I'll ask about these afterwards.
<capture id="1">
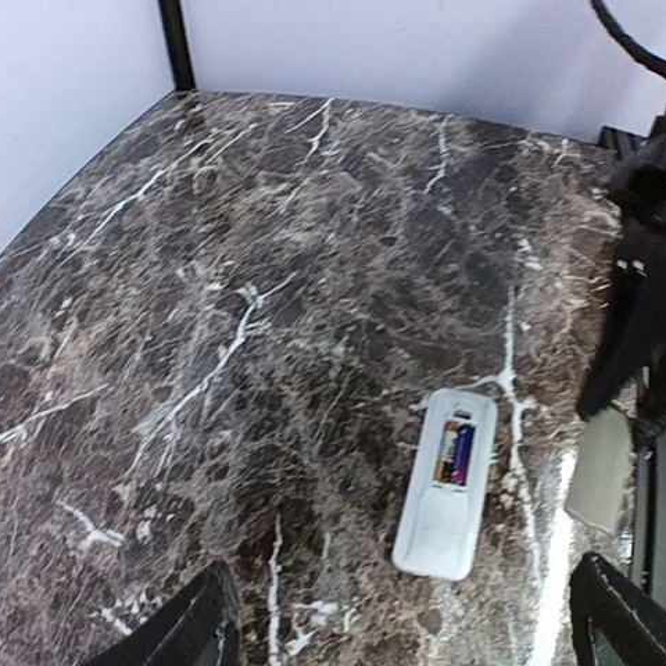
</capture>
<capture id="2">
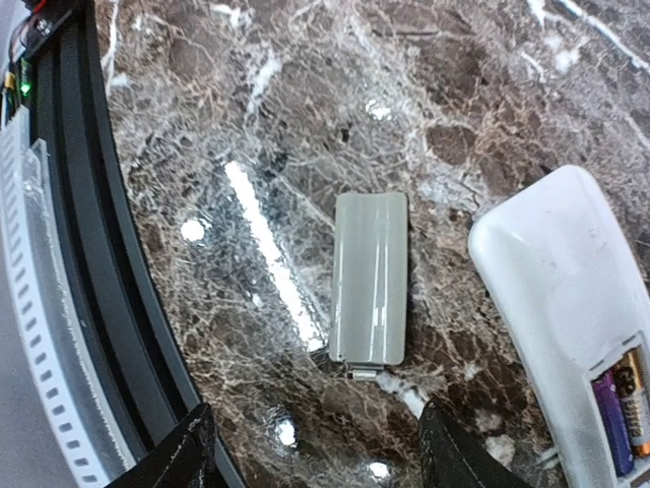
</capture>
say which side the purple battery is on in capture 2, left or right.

right

